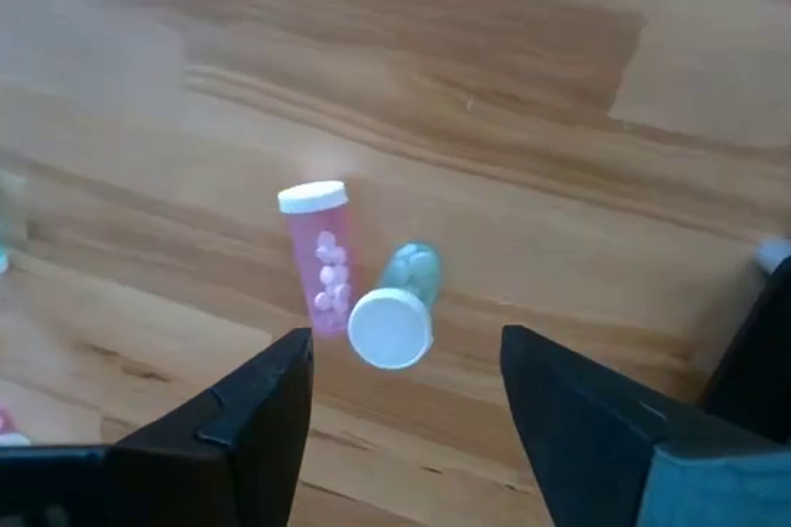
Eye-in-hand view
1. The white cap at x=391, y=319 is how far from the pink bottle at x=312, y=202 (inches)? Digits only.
2.9
